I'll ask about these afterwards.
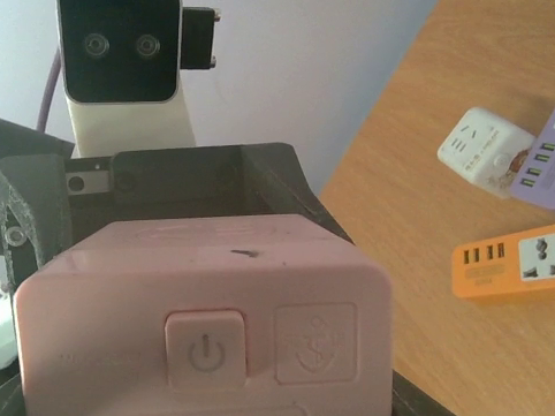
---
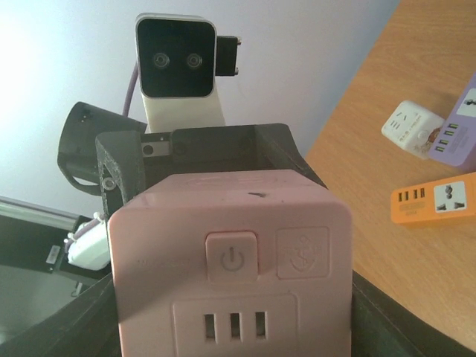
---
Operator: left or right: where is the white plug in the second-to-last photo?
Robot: Right
